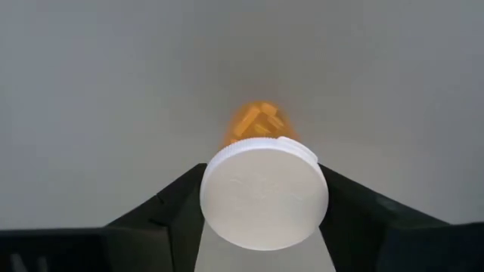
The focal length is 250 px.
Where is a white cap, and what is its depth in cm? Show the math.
Pixel: (265, 188)
Edge pixels: (200, 196), (327, 192)
Apparent span = √((327 - 200)² + (196 - 192)²) = 127 px
Actual span ≈ 4.2 cm
Depth = focal length × actual span / apparent span = 250 × 4.2 / 127 = 8.3 cm
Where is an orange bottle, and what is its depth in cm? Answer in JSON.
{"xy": [259, 125], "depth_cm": 14.9}
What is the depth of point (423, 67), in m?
0.14
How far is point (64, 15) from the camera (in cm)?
15.4
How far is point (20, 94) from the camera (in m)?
0.18
